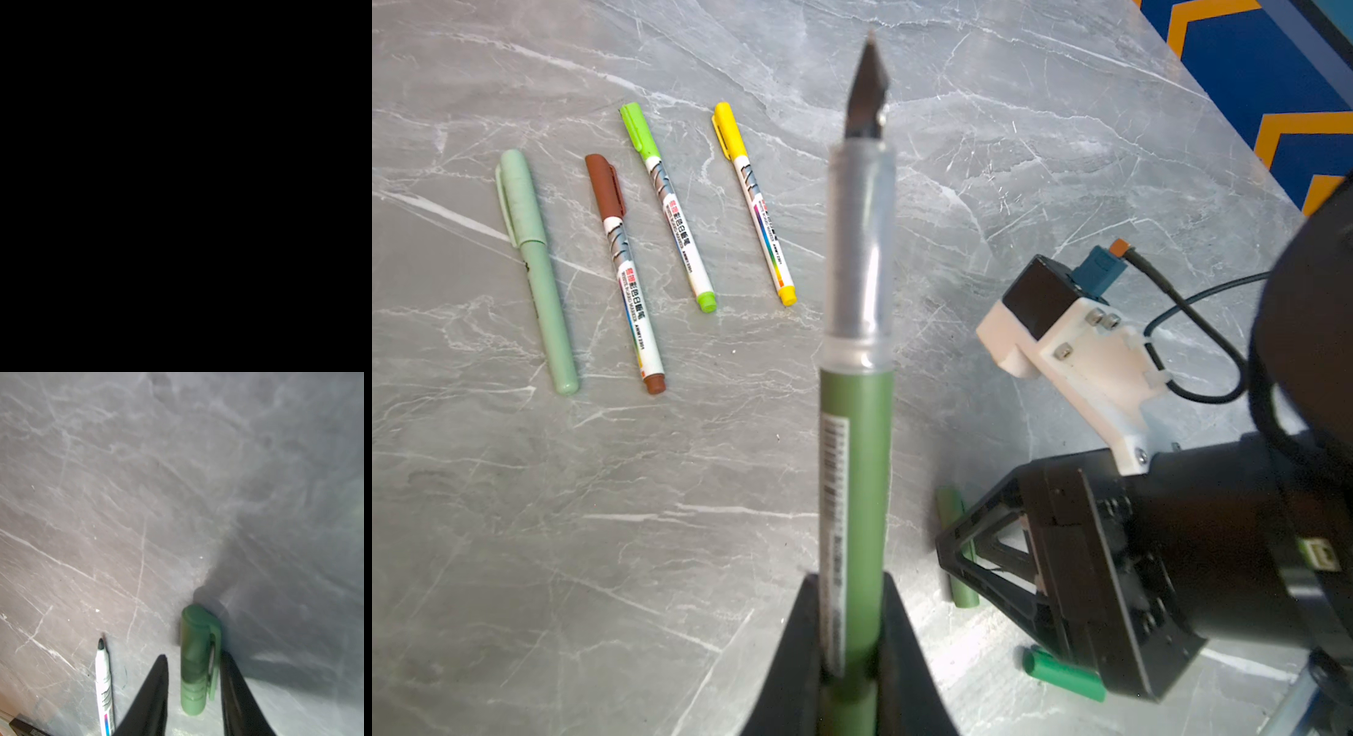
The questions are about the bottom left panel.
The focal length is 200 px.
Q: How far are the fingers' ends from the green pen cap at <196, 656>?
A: Looks like 0.4 in.
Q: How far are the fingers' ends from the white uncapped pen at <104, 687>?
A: Looks like 3.5 in.
